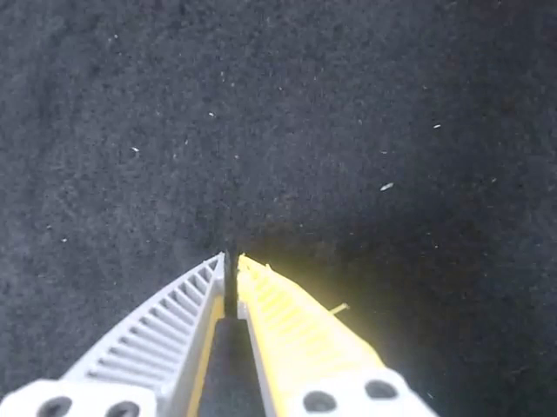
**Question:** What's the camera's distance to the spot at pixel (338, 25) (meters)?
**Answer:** 0.146

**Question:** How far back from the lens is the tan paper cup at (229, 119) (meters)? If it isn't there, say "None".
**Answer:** None

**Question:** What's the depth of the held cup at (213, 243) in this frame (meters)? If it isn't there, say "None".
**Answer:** None

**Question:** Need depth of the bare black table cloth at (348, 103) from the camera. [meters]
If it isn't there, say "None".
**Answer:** 0.144

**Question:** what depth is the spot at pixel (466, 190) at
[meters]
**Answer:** 0.139

